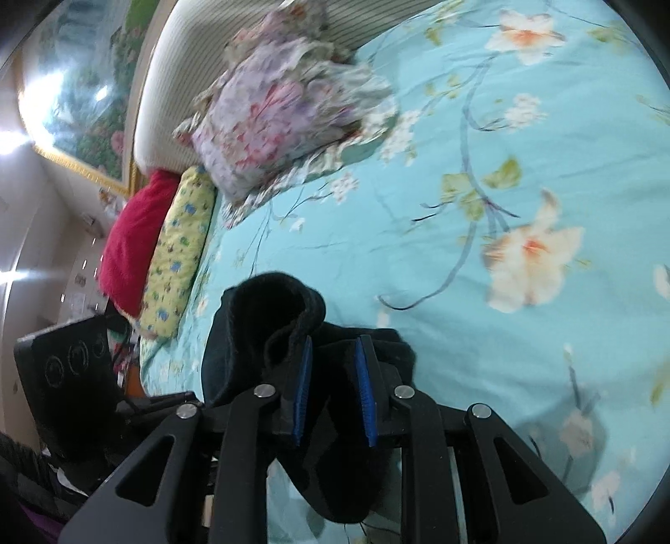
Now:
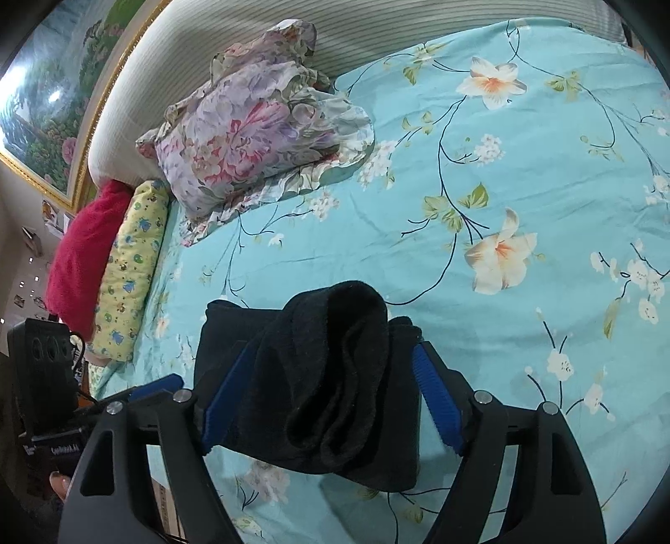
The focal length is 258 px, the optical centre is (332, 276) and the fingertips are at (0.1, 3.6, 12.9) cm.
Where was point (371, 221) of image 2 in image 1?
[387, 204]
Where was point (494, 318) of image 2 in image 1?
[505, 348]
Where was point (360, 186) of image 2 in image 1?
[381, 164]
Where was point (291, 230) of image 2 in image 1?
[311, 214]
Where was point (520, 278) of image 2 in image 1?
[552, 293]
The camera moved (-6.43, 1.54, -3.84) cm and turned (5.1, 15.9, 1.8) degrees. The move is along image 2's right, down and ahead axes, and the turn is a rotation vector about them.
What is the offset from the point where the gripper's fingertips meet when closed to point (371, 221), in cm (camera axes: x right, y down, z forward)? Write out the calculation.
In image 1: (387, 204)
Lens distortion: small
Corrected for the turn = (387, 204) rotated by (-5.1, -15.9, -1.8) degrees = (312, 229)
Shift in x = 312 − 371 = -59 px
Pixels from centre = 312 − 332 = -20 px
Depth = (focal length × move right − pixels from centre × move ahead) / shift = (258 × (-6.43) − (-20) × (-3.84)) / (-59) = (-1658.94 − 76.8) / (-59) = -1735.74 / (-59) = 29.4 cm
Right of the camera ≈ 4.6 cm
Down from the camera ≈ -6.4 cm
Offset = (right, down, depth) − fingertips = (4.6, -6.4, 29.4) − (0.1, 3.6, 12.9) = (4.5, -10.0, 16.5) cm
Would closing now pinch that exact spot? no
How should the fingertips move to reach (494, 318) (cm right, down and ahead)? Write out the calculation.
In image 1: (505, 348)
Lens distortion: large, but it mostly cancels out here
Corrected for the turn = (505, 348) rotated by (-5.1, -15.9, -1.8) degrees = (421, 358)
Shift in x = 421 − 494 = -73 px
Pixels from centre = 421 − 332 = 89 px
Depth = (focal length × move right − pixels from centre × move ahead) / shift = (258 × (-6.43) − 89 × (-3.84)) / (-73) = (-1658.94 − (-341.76)) / (-73) = -1317.18 / (-73) = 18.0 cm
Right of the camera ≈ 13.3 cm
Down from the camera ≈ 3.5 cm
Offset = (right, down, depth) − fingertips = (13.3, 3.5, 18.0) − (0.1, 3.6, 12.9) = (13.2, -0.1, 5.1) cm
Would closing now pinch that exact spot? no
